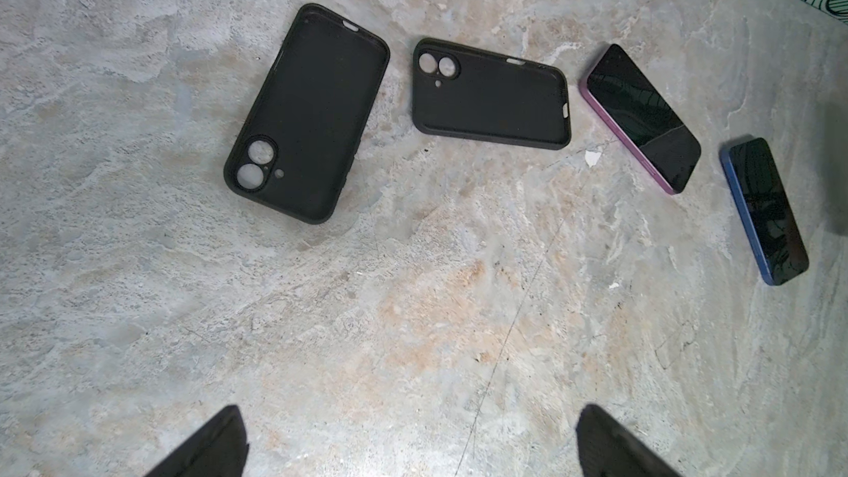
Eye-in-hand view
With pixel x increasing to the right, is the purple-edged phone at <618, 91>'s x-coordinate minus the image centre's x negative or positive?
positive

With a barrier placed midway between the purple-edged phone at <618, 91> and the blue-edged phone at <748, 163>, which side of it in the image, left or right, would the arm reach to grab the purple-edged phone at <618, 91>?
left

